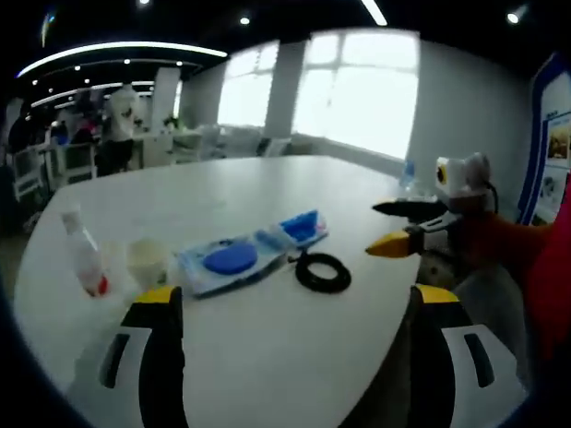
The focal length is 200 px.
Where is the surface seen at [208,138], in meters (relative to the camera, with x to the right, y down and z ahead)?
(-1.110, -1.063, 2.512)

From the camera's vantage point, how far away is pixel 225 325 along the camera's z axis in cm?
23.8

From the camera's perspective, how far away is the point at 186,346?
189mm

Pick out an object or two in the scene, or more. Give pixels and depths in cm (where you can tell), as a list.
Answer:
- wipes pack (230, 260): 34.9 cm
- small cup (147, 260): 21.9 cm
- clear bottle (84, 253)
- white table (268, 377)
- black cable coil (323, 272)
- smaller blue packet (301, 228): 47.9 cm

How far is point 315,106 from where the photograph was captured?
2537 millimetres

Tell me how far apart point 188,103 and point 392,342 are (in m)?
6.643

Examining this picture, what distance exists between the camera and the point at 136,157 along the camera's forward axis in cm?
237.2

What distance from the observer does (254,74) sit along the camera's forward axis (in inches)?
121.86

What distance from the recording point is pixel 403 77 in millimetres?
1585

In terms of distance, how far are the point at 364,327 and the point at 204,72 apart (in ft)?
20.138

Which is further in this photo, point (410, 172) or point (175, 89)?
point (175, 89)

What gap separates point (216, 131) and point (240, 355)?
2.896 meters

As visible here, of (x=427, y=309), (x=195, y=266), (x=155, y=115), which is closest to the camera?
(x=427, y=309)

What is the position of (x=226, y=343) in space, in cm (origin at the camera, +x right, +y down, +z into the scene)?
(-8.0, 17.3, 21.1)

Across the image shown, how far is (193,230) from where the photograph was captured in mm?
440

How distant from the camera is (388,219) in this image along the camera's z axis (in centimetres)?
67.2

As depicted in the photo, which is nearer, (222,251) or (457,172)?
(457,172)

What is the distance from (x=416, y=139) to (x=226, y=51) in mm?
4373
